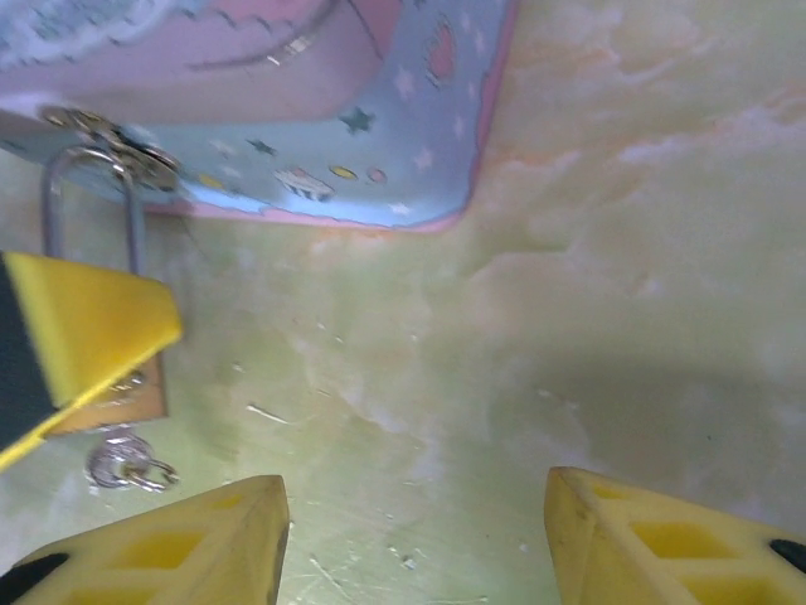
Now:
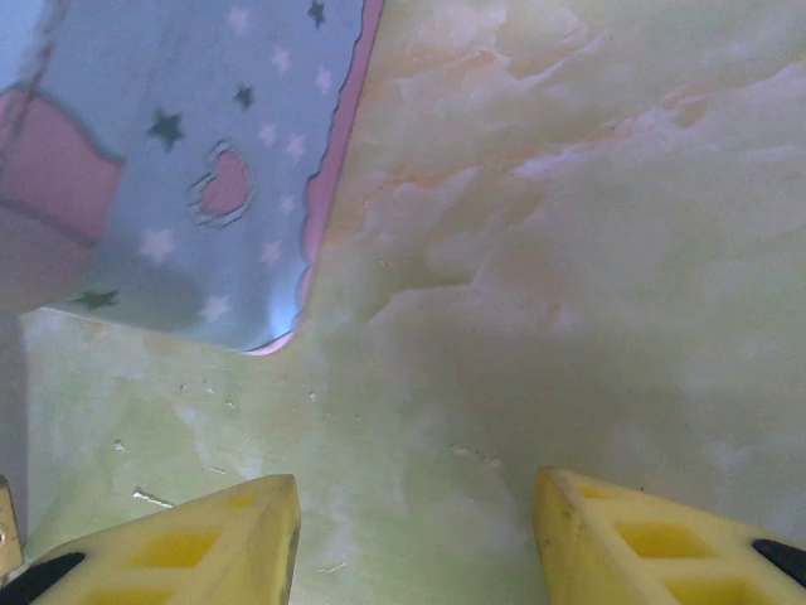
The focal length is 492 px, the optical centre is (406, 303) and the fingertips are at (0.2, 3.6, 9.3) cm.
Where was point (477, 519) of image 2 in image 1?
[553, 452]
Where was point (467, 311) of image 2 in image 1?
[560, 275]
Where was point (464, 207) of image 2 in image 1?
[566, 185]
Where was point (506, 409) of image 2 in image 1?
[589, 361]
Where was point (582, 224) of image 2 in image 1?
[675, 206]
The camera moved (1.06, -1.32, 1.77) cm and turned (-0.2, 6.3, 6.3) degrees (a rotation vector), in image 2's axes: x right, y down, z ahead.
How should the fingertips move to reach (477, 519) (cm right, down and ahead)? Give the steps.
Same point in image 1: (553, 452)
Lens distortion: small
Corrected for the turn = (553, 452) rotated by (0.2, -6.3, -6.3) degrees = (510, 432)
Parallax in y = 432 − 519 = -87 px
Pixels from centre = 432 − 303 = 129 px
Depth = (focal length × move down − pixels from centre × move ahead) / parallax = (492 × (-1.32) − 129 × 1.77) / (-87) = (-649.44 − 228.33) / (-87) = -877.77 / (-87) = 10.1 cm
Right of the camera = (x − centre x) × depth / focal length = (477 − 406) × 10.1 / 492 = 1.5 cm
Down from the camera = (y − centre y) × depth / focal length = (519 − 303) × 10.1 / 492 = 4.4 cm
From the fingertips = (right, down, depth) − fingertips = (1.5, 4.4, 10.1) − (0.2, 3.6, 9.3) = (1.3, 0.8, 0.8) cm
If I closed now, would that point be between the fingertips? maybe
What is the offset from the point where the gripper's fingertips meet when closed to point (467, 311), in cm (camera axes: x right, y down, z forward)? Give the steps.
Same point in image 1: (560, 275)
Lens distortion: small
Corrected for the turn = (560, 275) rotated by (0.2, -6.3, -6.3) degrees = (499, 261)
Parallax in y = 261 − 311 = -50 px
Pixels from centre = 261 − 303 = -42 px
Depth = (focal length × move down − pixels from centre × move ahead) / parallax = (492 × (-1.32) − (-42) × 1.77) / (-50) = (-649.44 − (-74.34)) / (-50) = -575.1 / (-50) = 11.5 cm
Right of the camera = (x − centre x) × depth / focal length = (467 − 406) × 11.5 / 492 = 1.4 cm
Down from the camera = (y − centre y) × depth / focal length = (311 − 303) × 11.5 / 492 = 0.2 cm
From the fingertips = (right, down, depth) − fingertips = (1.4, 0.2, 11.5) − (0.2, 3.6, 9.3) = (1.2, -3.4, 2.2) cm
If I closed now, would that point be between the fingertips? no
